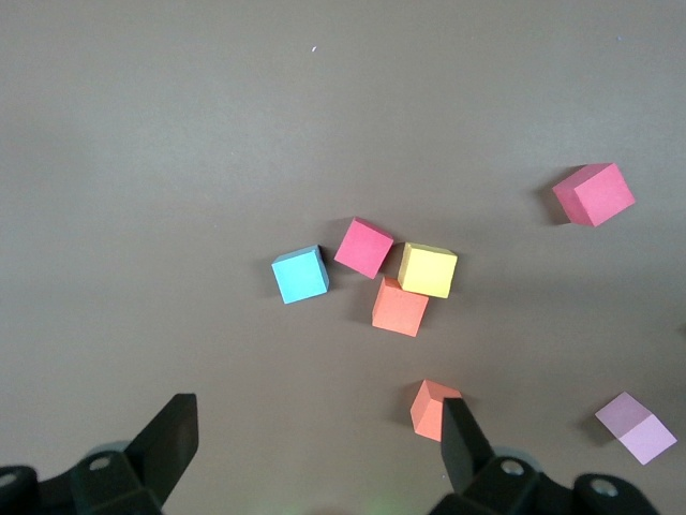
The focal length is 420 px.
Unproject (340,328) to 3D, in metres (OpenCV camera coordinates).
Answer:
(-0.009, 0.102, 0.639)

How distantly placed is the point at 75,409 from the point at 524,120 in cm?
82.4

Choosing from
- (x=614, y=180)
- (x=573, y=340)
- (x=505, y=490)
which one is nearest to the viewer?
(x=505, y=490)

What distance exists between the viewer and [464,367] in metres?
0.646

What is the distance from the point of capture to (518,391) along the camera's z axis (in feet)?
2.138

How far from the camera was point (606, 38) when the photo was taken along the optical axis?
0.550 metres

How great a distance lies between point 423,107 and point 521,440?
54.1 cm

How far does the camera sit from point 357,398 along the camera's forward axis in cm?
66.1

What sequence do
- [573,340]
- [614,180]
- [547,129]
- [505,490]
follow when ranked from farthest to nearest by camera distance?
[573,340] → [547,129] → [614,180] → [505,490]

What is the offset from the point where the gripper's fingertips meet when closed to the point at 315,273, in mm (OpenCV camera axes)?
(-31, -47, 399)

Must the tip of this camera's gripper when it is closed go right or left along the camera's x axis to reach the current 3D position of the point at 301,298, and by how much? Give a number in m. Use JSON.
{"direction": "left", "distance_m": 0.051}

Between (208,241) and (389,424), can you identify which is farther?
(389,424)

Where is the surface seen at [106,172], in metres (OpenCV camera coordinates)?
(-0.348, -0.131, 0.599)

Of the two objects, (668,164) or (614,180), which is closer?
(614,180)

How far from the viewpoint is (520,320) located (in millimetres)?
629

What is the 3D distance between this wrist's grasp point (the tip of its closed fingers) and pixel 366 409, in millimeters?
531

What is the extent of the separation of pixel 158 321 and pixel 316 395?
0.274 metres

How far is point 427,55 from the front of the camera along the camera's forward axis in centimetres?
55.9

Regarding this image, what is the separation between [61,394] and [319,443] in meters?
0.428

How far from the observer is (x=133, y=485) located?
0.321 feet

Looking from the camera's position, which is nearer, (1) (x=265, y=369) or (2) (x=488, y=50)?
(2) (x=488, y=50)

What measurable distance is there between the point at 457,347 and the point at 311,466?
0.312 meters

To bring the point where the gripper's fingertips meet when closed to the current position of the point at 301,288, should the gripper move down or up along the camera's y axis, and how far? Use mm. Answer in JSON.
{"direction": "up", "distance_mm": 27}

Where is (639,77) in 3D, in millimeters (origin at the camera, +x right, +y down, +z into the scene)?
(397, -250, 558)

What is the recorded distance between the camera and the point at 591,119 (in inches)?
22.46

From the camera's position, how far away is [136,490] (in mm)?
90

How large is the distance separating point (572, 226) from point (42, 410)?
88.2 cm
